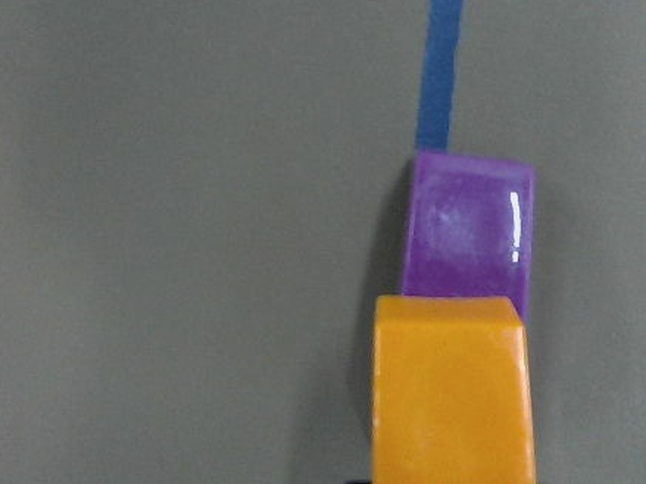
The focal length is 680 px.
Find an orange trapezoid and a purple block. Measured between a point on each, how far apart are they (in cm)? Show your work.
Orange trapezoid: at (452, 400), depth ≈ 13.7 cm
Purple block: at (470, 222), depth ≈ 17.7 cm
Offset in the image plane ≈ 3.3 cm
Depth offset = 17.7 − 13.7 = 4.0 cm
Distance = √(offset in the image plane² + depth offset²) = √(3.3² + 4.0²) = 5.2 cm
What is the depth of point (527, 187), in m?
0.18
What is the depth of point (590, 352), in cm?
19.8
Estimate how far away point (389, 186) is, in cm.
19.9
